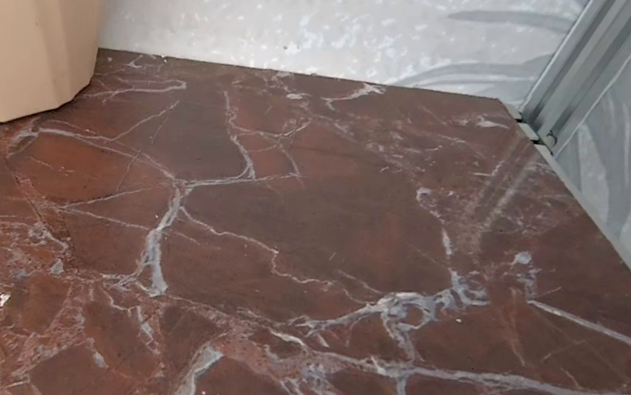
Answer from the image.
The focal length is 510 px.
- If I'm looking through this camera, how far away is the point at (240,113)? Roughly is fine. Write numbers in words.
- three hundred sixty-four millimetres
- Distance of the point at (185,99) from camera < 280 millimetres? Reply YES or NO.
- NO
- Which one's nearer, the point at (429,352) or the point at (87,387)?
- the point at (87,387)
- What is the distance between the camera and the point at (531,117)? Roughly is fine. Write numbers in words.
- five hundred twenty-seven millimetres
